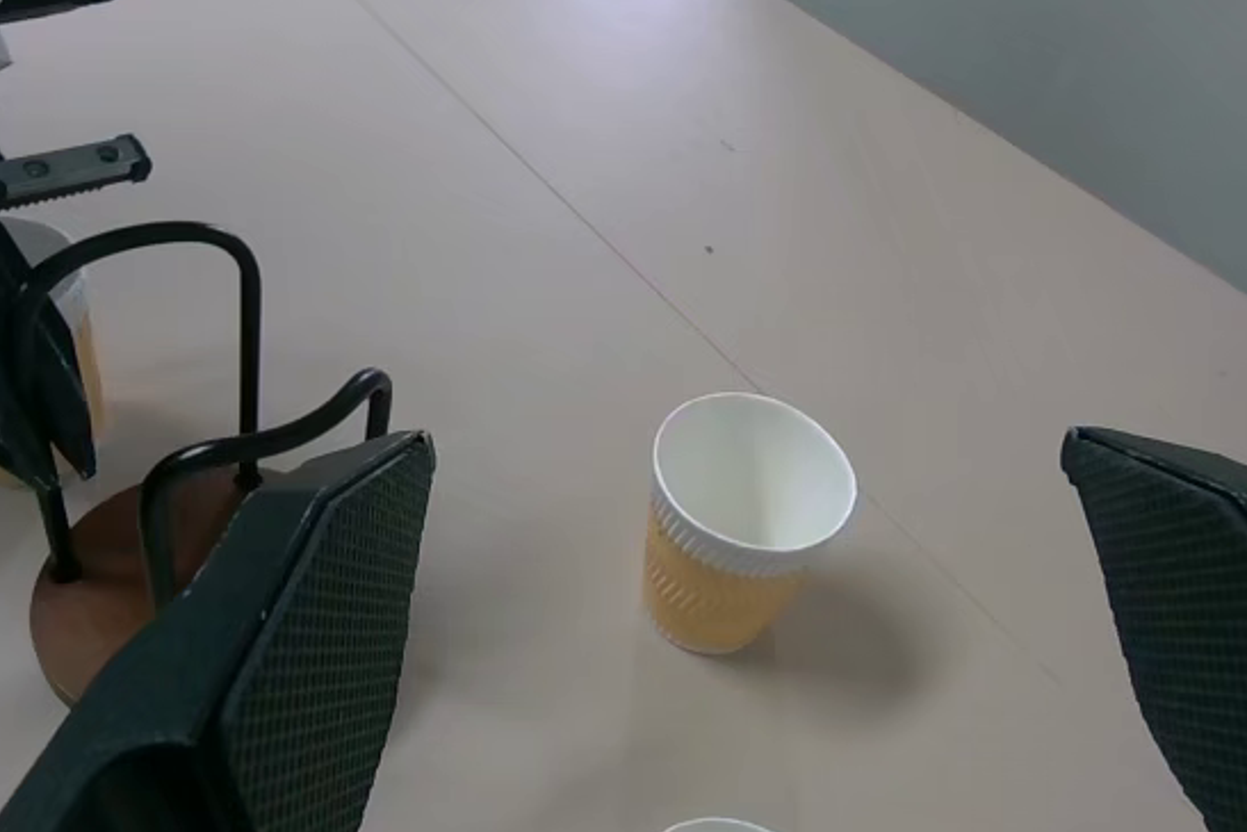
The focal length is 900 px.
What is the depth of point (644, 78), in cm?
70.0
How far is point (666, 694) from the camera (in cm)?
32.9
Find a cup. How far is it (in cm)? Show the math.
Position in the image: (753, 491)
Endpoints: (739, 649), (761, 397)
Span in pixels = √((761 − 739)² + (649 − 397)²) = 253 px
True span ≈ 9.6 cm
Depth = focal length × true span ÷ span in pixels = 900 × 9.6 ÷ 253 = 34.2 cm
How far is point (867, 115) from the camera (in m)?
0.751
